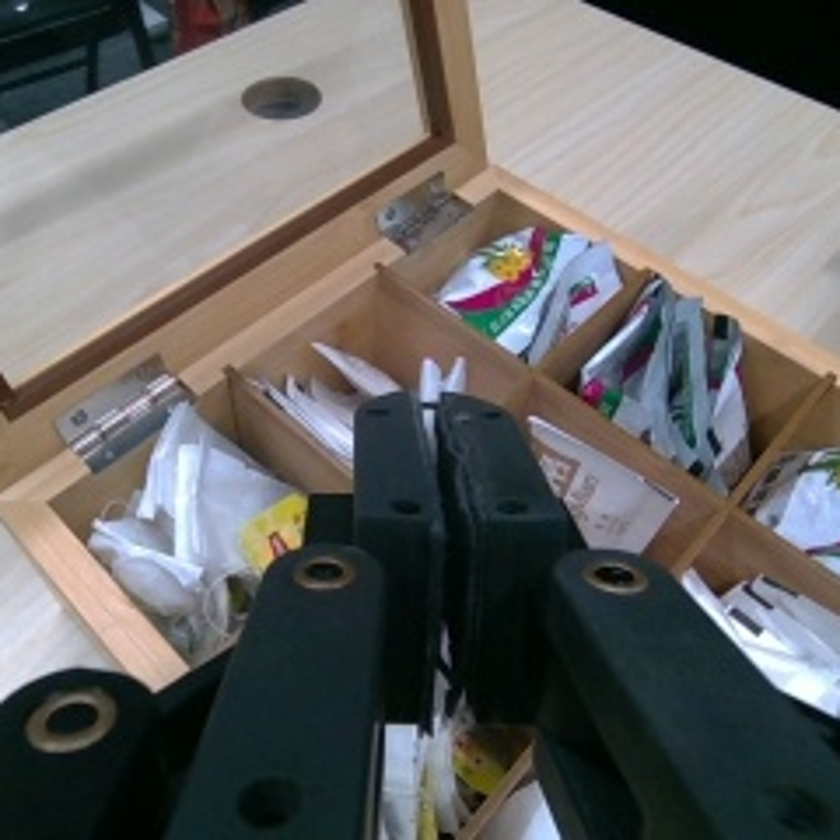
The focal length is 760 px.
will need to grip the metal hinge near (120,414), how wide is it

18 mm

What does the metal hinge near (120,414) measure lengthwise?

36 mm

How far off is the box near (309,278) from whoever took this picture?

267 mm

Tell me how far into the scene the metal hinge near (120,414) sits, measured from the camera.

233 mm

